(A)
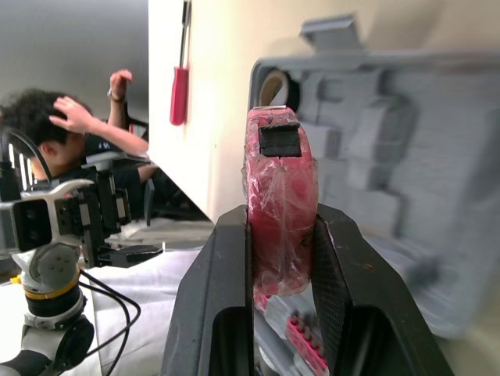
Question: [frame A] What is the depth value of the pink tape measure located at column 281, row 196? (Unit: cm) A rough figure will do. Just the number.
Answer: 8

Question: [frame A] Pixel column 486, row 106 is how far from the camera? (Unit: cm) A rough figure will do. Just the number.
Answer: 12

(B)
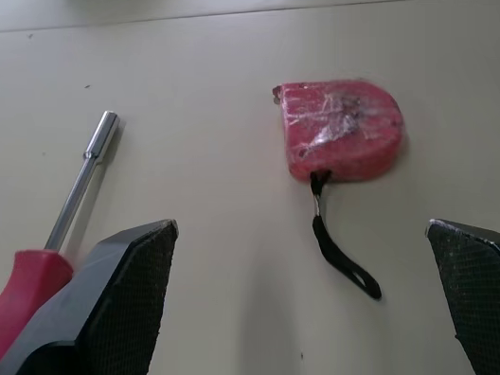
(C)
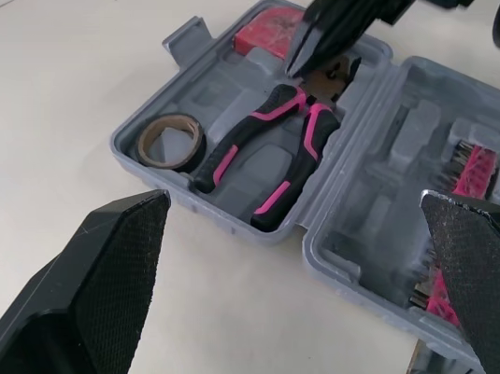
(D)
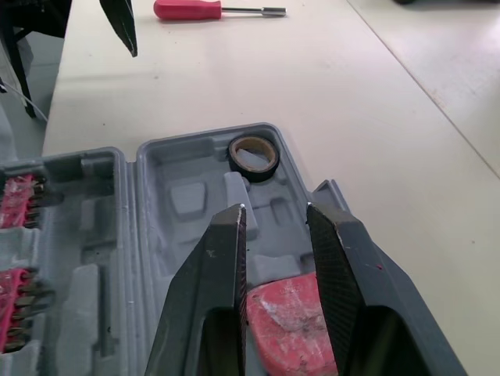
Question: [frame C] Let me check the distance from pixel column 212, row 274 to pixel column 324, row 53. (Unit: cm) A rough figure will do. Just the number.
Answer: 15

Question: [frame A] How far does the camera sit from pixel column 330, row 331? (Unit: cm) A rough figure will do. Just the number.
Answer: 7

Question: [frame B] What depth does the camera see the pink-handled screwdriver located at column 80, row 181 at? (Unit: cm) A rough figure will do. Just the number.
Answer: 18

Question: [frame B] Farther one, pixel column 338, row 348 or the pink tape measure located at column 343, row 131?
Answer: pink tape measure located at column 343, row 131

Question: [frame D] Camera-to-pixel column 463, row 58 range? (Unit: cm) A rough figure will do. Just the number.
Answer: 37

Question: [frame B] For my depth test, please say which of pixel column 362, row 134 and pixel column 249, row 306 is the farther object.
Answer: pixel column 362, row 134

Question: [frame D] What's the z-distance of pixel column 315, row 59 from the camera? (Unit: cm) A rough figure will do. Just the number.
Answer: 36

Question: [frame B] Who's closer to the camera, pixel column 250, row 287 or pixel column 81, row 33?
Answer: pixel column 250, row 287

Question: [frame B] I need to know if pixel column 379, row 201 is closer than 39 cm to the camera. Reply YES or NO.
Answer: YES

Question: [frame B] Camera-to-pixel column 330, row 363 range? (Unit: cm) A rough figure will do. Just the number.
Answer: 13

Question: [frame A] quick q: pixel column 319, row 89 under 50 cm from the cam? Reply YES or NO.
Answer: YES

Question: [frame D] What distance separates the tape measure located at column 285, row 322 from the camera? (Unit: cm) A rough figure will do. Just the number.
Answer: 17

